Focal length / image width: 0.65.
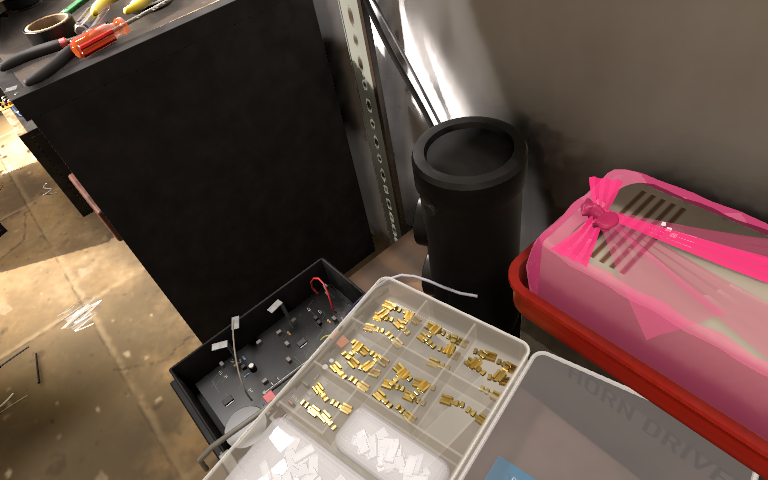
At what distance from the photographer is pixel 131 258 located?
3.039 feet

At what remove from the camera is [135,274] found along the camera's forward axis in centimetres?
89.5

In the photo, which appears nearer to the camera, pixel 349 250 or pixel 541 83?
pixel 541 83

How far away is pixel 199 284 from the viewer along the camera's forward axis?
633mm

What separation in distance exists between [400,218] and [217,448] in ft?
1.165

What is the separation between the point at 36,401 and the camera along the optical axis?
0.741 meters

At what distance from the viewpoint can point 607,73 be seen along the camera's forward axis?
362 mm

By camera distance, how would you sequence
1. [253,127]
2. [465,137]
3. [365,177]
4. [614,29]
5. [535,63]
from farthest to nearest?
1. [365,177]
2. [253,127]
3. [465,137]
4. [535,63]
5. [614,29]

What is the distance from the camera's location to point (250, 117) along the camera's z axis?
57.1 centimetres

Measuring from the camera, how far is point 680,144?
0.351 metres

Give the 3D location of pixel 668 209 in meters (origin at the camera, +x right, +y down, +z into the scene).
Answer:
(0.189, -0.020, 0.336)

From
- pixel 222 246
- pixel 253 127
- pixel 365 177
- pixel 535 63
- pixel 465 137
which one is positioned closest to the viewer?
pixel 535 63

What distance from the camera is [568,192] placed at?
459 millimetres

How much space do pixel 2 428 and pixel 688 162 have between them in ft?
2.944

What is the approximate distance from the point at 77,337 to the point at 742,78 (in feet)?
2.982

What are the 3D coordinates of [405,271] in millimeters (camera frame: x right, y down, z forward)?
(27, 40, 644)

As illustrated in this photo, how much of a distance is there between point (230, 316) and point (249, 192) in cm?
18.6

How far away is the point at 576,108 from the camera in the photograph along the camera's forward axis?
1.310ft

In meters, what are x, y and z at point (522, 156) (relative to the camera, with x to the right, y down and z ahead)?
(0.109, -0.066, 0.399)

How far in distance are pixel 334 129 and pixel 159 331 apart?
430 mm

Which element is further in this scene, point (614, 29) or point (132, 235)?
point (132, 235)

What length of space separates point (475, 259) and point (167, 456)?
1.598 ft

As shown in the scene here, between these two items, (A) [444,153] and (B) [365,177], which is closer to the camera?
(A) [444,153]
